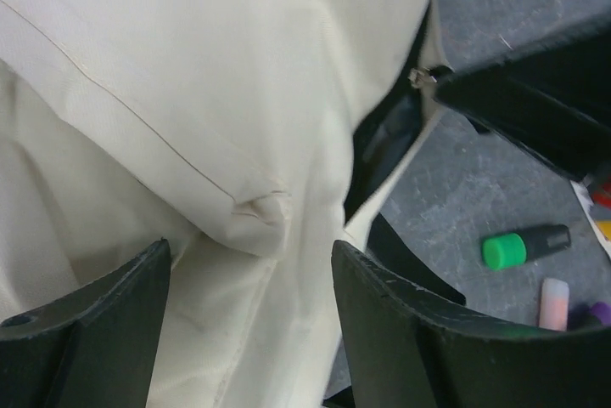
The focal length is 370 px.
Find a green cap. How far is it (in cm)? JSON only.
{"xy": [504, 246], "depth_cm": 29.9}
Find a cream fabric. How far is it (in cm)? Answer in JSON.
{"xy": [122, 123], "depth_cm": 14.9}
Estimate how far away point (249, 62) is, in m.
0.18
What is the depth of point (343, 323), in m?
0.13
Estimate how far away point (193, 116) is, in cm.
16.6
